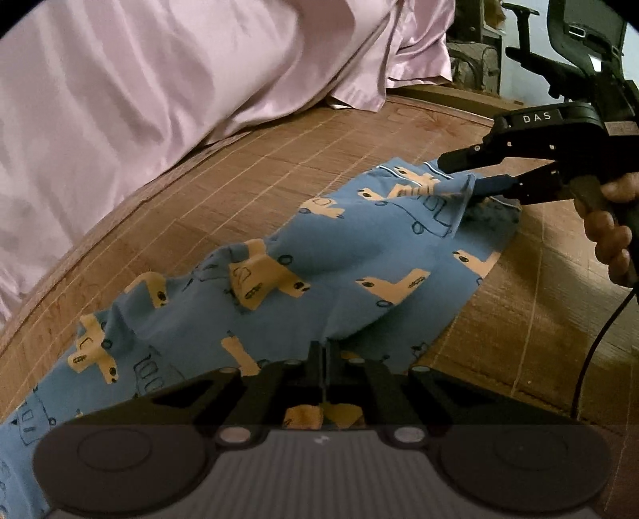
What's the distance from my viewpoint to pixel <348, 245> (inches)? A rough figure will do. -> 9 in
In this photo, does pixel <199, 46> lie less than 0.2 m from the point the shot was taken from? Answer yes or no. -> no
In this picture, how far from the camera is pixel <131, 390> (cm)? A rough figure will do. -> 17 cm
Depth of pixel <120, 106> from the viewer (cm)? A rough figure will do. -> 29 cm
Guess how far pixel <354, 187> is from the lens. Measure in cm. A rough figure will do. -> 30 cm
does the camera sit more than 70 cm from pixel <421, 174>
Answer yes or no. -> no
